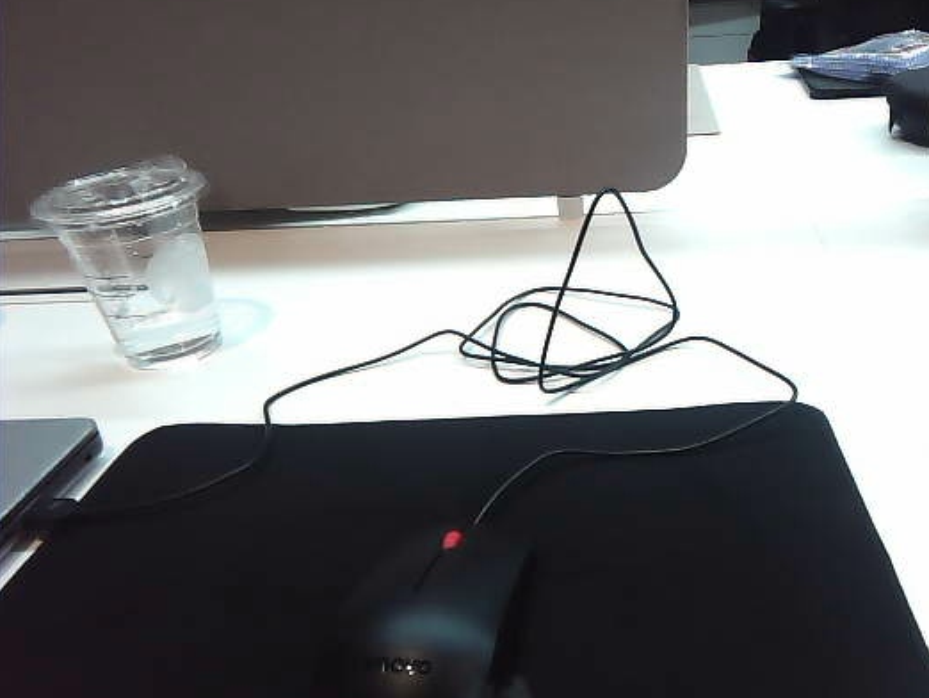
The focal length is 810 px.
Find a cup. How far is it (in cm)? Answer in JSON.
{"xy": [125, 223], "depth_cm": 45.4}
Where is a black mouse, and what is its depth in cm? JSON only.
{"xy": [413, 640], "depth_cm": 25.9}
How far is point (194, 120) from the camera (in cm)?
69.1
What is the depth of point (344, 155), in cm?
69.8
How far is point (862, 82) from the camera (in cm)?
107.0
